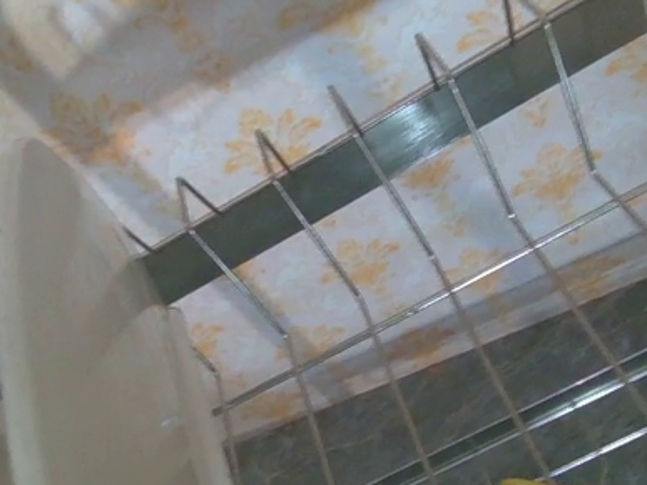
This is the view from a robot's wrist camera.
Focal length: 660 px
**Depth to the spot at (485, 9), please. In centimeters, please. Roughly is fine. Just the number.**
33

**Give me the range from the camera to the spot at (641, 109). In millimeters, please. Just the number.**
395

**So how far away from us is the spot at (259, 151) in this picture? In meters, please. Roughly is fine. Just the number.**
0.37

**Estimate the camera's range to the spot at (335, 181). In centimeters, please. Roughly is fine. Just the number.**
24

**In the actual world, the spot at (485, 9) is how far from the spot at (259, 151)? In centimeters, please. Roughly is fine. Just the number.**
14

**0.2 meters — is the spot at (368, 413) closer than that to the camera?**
No

